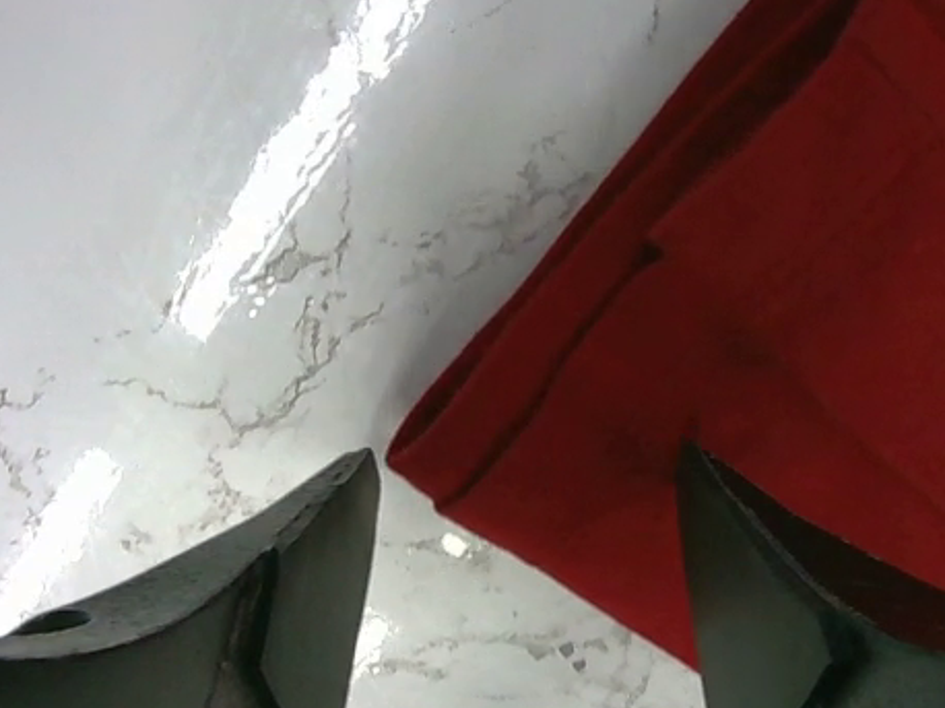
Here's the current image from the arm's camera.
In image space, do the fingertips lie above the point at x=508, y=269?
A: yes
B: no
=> B
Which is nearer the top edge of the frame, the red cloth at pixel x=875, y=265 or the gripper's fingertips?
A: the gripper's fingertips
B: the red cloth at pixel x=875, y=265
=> B
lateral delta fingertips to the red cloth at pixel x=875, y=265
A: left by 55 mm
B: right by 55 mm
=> B
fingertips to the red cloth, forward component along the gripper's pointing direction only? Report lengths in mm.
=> 10 mm
